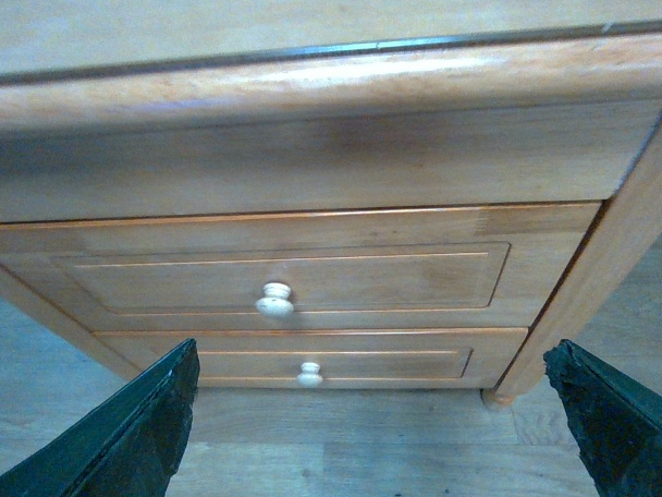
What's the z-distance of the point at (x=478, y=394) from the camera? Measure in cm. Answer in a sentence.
Looking through the camera, the point at (x=478, y=394) is about 55.2 cm away.

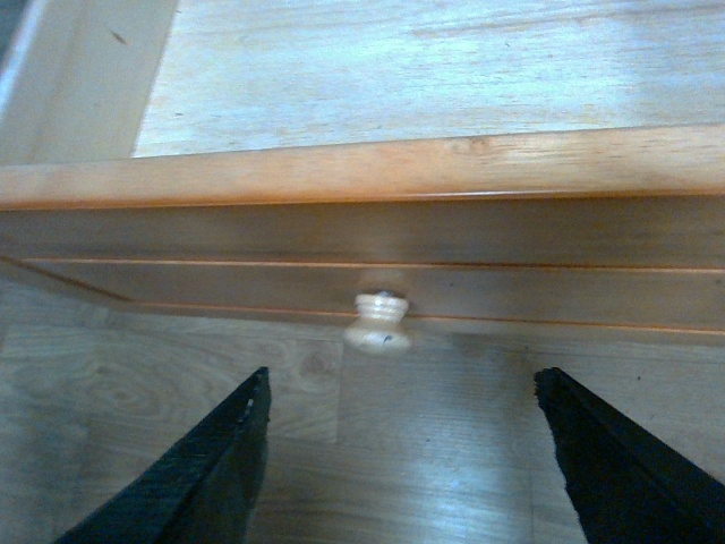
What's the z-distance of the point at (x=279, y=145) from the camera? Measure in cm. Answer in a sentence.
Looking through the camera, the point at (x=279, y=145) is about 23.0 cm away.

